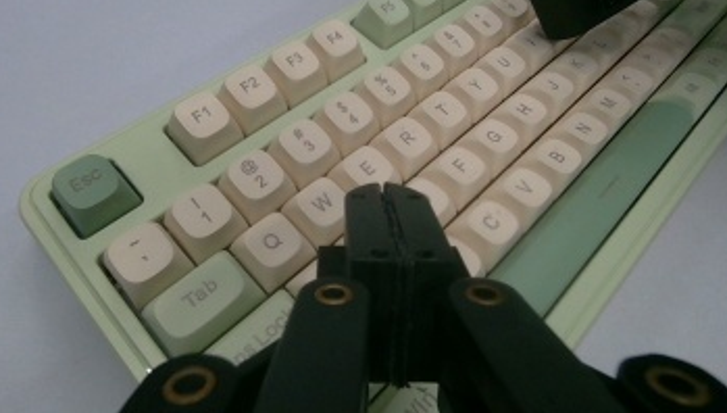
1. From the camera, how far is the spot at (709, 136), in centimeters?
roughly 17.9 cm
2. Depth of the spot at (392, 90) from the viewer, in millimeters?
roughly 155 mm
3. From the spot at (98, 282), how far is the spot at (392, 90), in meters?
roughly 0.108 m
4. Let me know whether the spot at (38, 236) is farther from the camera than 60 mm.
yes
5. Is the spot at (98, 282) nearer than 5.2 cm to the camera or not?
no
